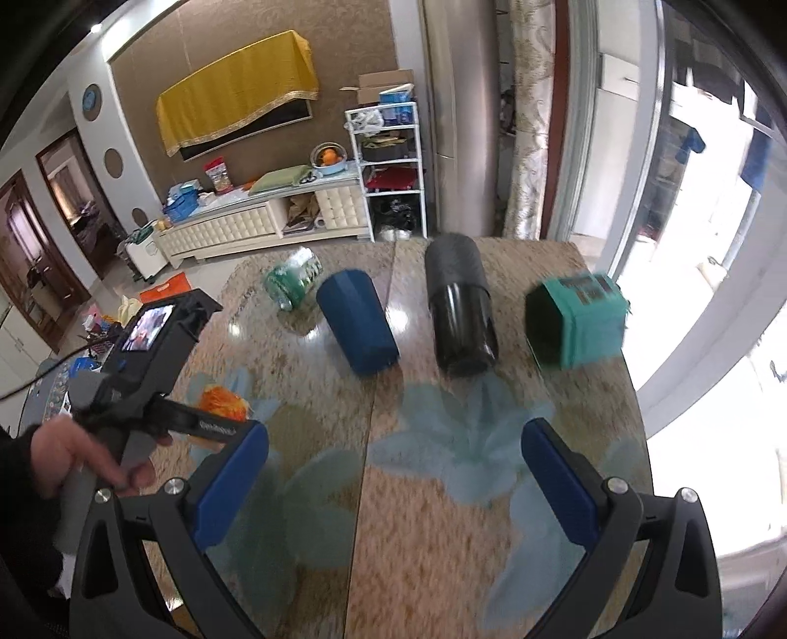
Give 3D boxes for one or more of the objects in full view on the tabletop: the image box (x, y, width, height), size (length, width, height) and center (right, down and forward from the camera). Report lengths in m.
1. green plastic container: [525, 273, 104, 96]; [0.095, 0.086, 0.097]; [0.197, 0.011, 0.286] m
2. black cylindrical bottle: [425, 233, 73, 144]; [0.168, 0.065, 0.077]; [0.074, -0.013, 0.342] m
3. dark blue cup: [316, 269, 83, 108]; [0.107, 0.064, 0.073]; [-0.038, 0.009, 0.344] m

